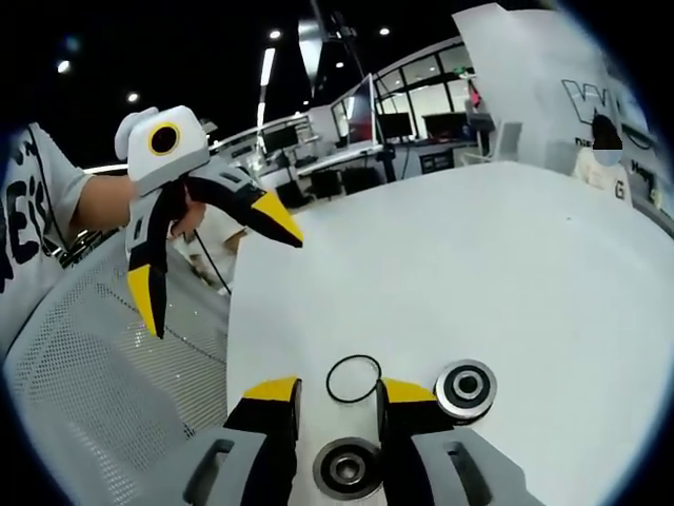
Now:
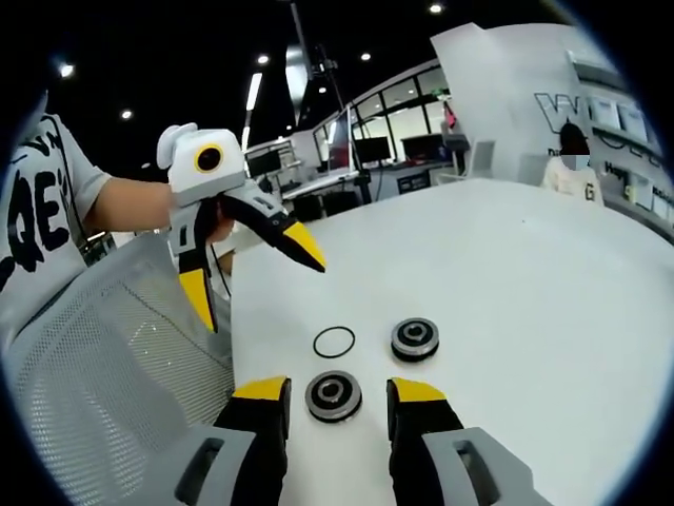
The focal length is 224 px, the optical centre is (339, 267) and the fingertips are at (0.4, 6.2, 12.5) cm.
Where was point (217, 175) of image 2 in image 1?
[175, 156]
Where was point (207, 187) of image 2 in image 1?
[167, 170]
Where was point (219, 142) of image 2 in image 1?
[174, 120]
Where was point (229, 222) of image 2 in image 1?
[199, 207]
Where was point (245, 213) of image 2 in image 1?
[213, 192]
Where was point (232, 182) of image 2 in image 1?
[193, 162]
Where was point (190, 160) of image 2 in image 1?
[143, 143]
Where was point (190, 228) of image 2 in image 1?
[145, 219]
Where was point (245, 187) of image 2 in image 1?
[210, 164]
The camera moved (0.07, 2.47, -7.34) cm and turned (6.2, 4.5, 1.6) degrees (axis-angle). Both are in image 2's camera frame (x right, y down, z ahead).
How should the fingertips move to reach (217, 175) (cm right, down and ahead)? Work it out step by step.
In image 1: (175, 156)
Lens distortion: too large to triangulate
Estimated depth ≈ 16.8 cm
Right of the camera ≈ -11.0 cm
Down from the camera ≈ -8.3 cm
Offset = (right, down, depth) - fingertips = (-11.0, -8.3, 16.8) - (0.4, 6.2, 12.5) = (-11.4, -14.5, 4.3) cm
Between the fingers? no
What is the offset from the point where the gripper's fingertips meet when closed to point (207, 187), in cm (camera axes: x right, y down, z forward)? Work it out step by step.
In image 1: (167, 170)
Lens distortion: too large to triangulate
Estimated depth ≈ 17.1 cm
Right of the camera ≈ -12.1 cm
Down from the camera ≈ -7.4 cm
Offset = (right, down, depth) - fingertips = (-12.1, -7.4, 17.1) - (0.4, 6.2, 12.5) = (-12.5, -13.6, 4.6) cm
Between the fingers? no
